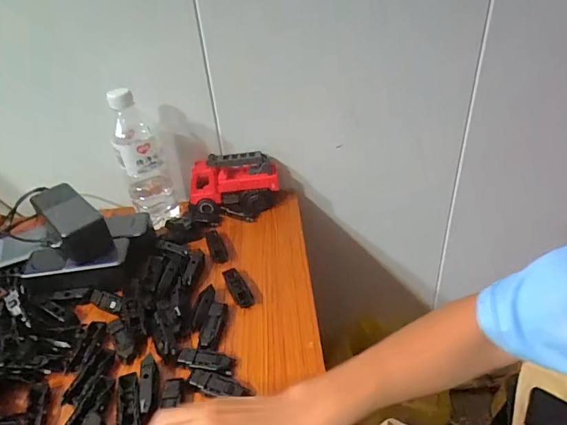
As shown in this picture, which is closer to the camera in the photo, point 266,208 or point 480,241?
point 266,208

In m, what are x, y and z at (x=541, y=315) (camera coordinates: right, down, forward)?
(0.194, 0.077, 0.311)

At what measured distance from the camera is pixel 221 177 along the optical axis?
65.5cm

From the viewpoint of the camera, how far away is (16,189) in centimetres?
72.0

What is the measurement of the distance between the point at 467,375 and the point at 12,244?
61.5cm

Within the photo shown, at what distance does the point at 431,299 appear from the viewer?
0.90 m

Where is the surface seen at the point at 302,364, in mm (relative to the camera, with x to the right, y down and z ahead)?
(20, 161, 440)

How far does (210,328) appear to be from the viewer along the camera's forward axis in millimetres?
483

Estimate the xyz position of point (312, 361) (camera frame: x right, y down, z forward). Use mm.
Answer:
(31, 159, 441)

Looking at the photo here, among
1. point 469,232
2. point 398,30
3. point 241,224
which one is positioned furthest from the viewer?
point 469,232

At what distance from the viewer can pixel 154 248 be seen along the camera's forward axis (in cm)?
58.4

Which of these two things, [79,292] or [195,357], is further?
[79,292]

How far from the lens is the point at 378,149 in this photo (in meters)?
0.61

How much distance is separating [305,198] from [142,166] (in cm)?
27.4

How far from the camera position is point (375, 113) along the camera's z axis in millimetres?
529

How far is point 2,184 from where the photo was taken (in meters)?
0.71

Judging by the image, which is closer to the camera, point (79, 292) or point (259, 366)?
point (259, 366)

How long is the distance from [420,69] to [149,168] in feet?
1.28

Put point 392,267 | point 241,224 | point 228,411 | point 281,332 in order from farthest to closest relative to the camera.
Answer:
point 392,267 > point 241,224 > point 281,332 > point 228,411

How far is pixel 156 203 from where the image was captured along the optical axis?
2.187ft

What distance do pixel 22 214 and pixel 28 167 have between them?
10.7cm

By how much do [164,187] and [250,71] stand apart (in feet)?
0.86

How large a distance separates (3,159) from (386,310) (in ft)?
2.57
